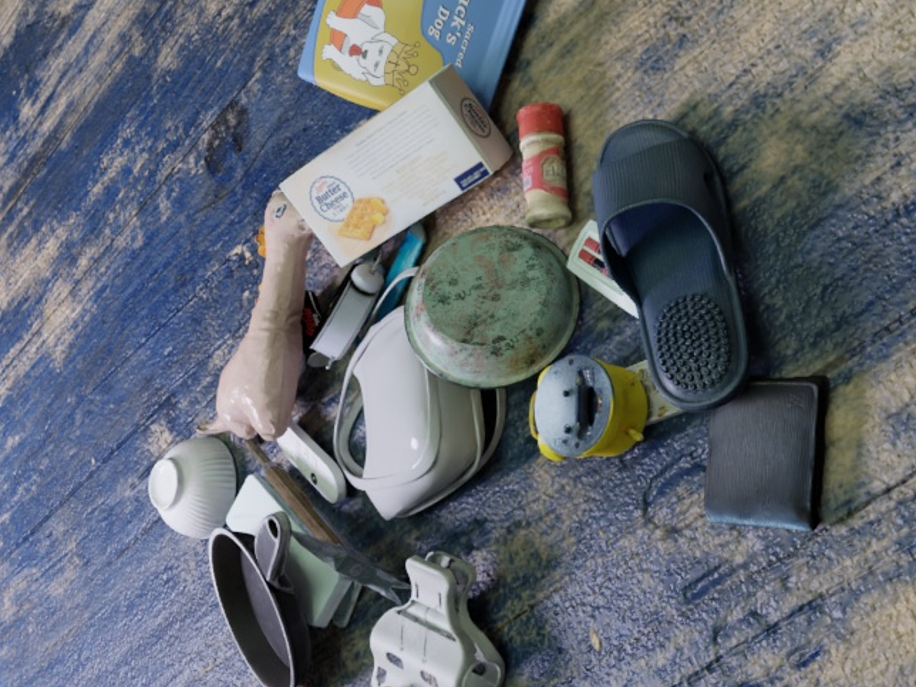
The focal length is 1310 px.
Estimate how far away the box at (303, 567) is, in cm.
134.9
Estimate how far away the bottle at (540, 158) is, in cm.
115.2
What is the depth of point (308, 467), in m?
1.348
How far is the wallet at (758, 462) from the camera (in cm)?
96.7
